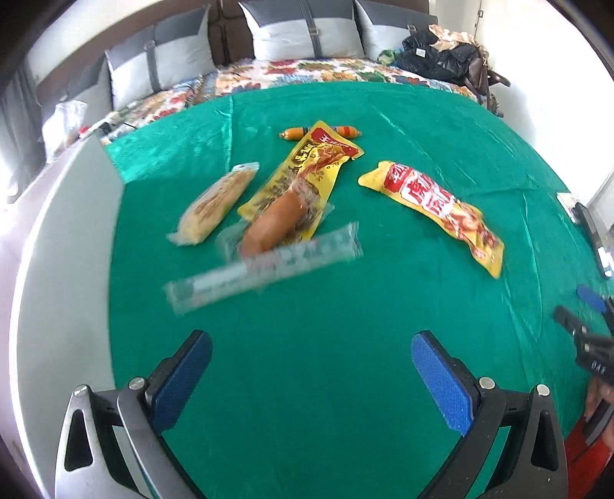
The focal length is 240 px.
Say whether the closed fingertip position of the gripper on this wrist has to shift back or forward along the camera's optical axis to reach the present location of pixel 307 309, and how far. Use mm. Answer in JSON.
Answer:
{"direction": "forward", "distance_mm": 31}

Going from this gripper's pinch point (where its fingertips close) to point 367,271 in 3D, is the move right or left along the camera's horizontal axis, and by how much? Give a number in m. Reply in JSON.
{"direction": "right", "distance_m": 0.043}

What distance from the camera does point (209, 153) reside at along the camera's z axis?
0.851 feet

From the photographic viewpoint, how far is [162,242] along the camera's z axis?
19.2 cm

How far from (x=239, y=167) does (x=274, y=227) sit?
0.320ft

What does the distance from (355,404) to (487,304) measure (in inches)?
5.36

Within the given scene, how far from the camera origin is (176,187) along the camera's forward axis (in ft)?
0.753

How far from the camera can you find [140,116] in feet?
1.840

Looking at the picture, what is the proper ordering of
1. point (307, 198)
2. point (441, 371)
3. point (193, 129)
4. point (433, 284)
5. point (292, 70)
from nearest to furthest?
1. point (441, 371)
2. point (433, 284)
3. point (307, 198)
4. point (193, 129)
5. point (292, 70)

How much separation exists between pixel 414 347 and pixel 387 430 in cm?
6.6

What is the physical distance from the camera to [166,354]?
0.142 meters

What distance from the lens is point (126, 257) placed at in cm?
18.4

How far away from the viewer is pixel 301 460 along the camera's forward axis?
0.110 meters

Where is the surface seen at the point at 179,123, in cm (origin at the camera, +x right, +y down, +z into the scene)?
(-23.6, -25.4, 32.3)

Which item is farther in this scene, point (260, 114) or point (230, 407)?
point (260, 114)

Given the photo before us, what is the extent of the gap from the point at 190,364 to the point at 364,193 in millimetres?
200

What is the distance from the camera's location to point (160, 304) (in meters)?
0.161

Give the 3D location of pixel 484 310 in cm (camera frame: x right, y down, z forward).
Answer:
(14.5, 3.8, 15.5)

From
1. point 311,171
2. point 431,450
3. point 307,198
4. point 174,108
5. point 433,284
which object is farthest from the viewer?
point 174,108

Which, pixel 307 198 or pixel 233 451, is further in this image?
pixel 307 198

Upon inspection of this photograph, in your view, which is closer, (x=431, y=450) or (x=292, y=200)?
(x=431, y=450)

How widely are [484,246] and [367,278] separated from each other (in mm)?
119

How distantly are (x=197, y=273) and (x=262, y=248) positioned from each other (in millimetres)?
59

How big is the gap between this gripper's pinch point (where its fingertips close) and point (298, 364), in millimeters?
33

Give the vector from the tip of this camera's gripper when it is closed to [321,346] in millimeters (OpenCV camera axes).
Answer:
(7, 19, 18)

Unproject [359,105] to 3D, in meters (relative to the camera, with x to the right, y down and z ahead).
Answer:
(0.082, -0.266, 0.326)

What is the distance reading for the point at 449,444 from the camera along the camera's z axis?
10.6 cm
